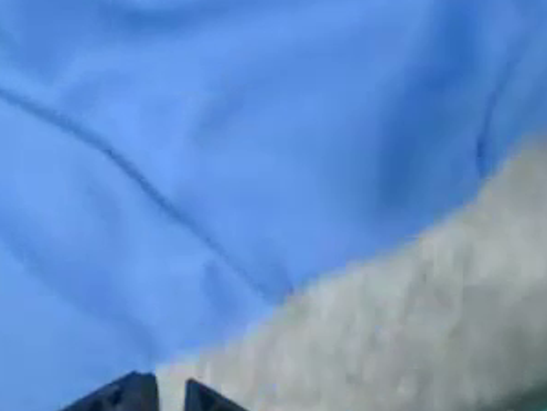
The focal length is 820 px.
From this vantage point, how far off is point (35, 369)? Answer in a sentence. -> It's about 0.217 metres away.
What's the distance from my viewpoint to the blue shirt at (128, 68)? Tell me briefly. -> Maybe 0.185 metres.
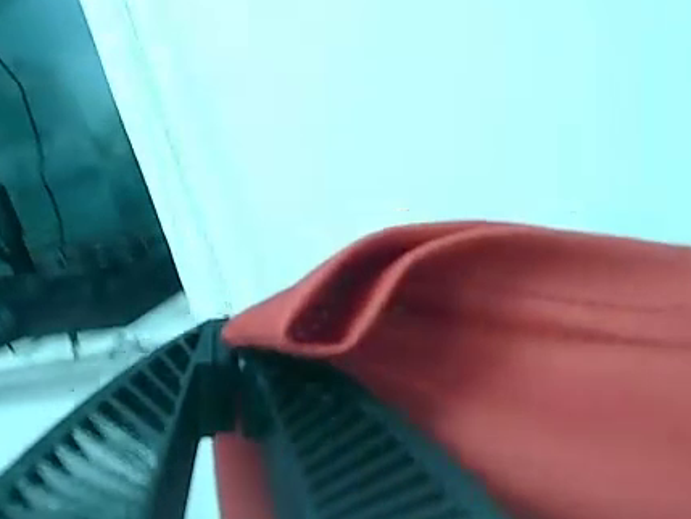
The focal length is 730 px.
From this vantage point, how far off is point (398, 453)? Answer in a sentence. -> It's about 0.097 metres away.
What's the distance from my viewpoint to point (229, 386)? Tell me briefly. -> Maybe 0.123 metres.
